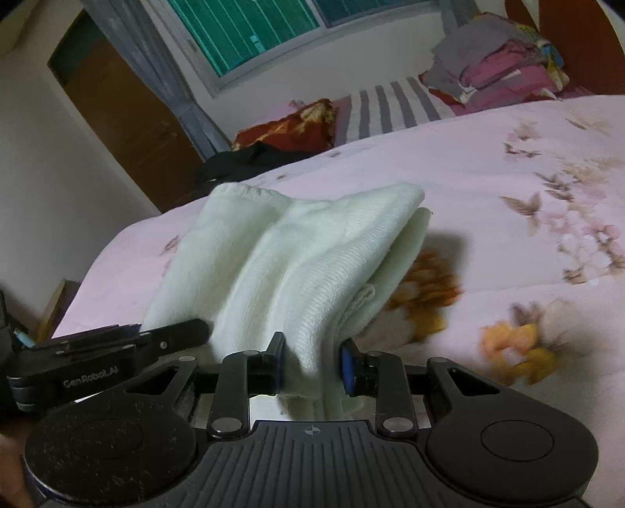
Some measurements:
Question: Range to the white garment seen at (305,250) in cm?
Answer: That's 17.9 centimetres.

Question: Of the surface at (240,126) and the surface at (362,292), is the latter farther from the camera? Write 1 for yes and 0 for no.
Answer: 0

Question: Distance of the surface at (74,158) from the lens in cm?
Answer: The camera is 157.8 centimetres from the surface at (74,158).

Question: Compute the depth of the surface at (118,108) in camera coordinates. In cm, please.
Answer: 154.9 centimetres or so.

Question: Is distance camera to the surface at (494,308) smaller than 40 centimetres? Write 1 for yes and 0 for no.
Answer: 1

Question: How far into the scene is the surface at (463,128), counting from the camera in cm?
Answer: Somewhere near 34.3 centimetres.

